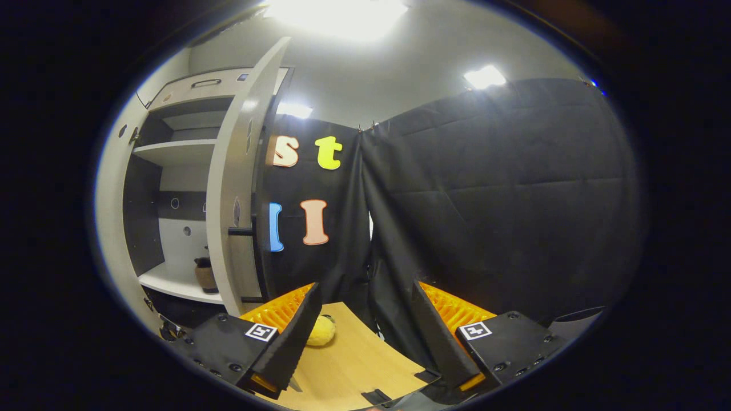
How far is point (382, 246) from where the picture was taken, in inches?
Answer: 40.0in
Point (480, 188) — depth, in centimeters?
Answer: 60.1cm
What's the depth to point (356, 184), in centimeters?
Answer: 124.1cm
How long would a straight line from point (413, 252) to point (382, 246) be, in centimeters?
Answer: 21.8cm
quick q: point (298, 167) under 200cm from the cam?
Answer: yep
